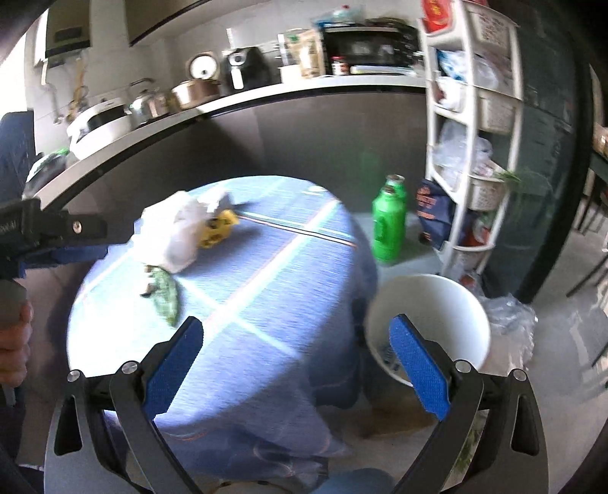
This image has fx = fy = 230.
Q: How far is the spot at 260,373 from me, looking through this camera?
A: 18.6cm
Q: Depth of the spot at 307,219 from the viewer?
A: 35.7cm
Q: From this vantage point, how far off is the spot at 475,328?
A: 27.4cm
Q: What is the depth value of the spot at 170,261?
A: 29.4cm
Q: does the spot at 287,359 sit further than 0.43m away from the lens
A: no
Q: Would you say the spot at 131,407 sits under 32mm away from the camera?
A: no
